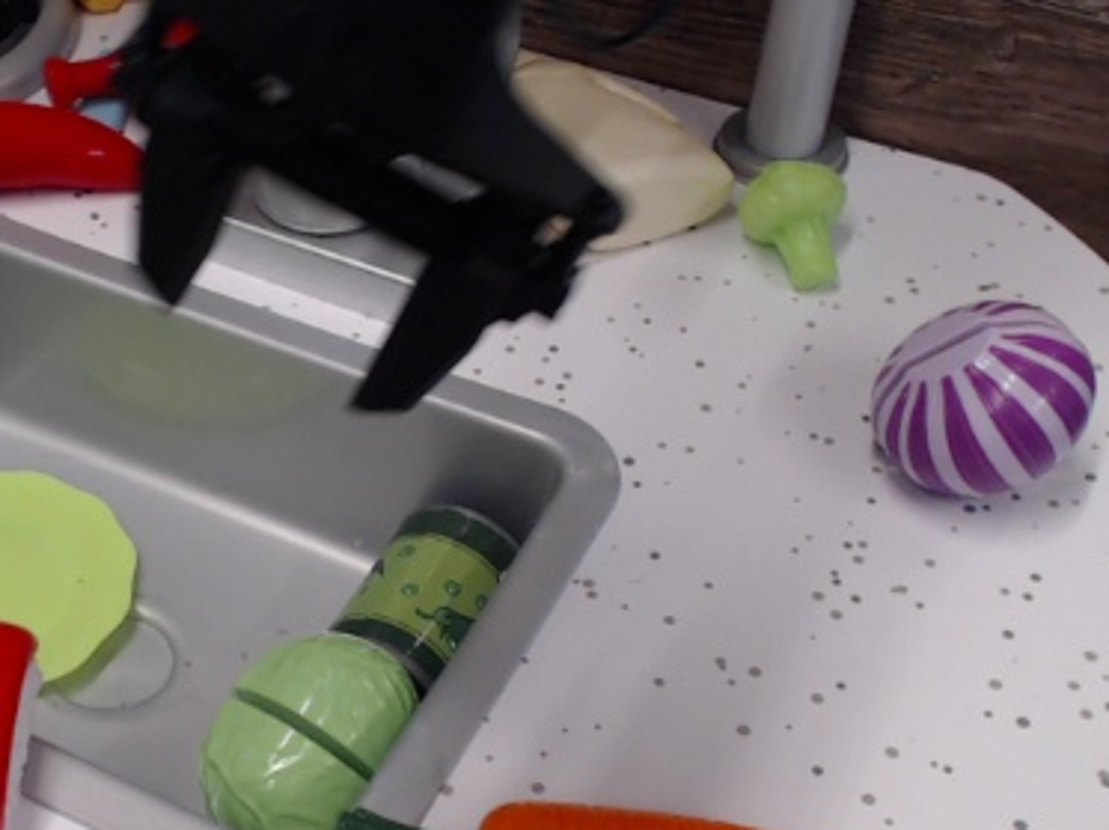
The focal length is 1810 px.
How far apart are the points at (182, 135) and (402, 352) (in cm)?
6.1
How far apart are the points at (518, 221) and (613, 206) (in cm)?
1.8
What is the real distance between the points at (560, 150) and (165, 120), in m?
0.075
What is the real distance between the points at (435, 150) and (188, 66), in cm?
5.1
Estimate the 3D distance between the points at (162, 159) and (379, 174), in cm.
4.2
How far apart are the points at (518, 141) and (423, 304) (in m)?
0.036
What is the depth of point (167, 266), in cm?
37.0
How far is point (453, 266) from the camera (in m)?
0.340
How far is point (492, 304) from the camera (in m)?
0.345
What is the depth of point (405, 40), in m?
0.314
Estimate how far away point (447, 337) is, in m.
0.353
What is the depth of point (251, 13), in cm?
33.7
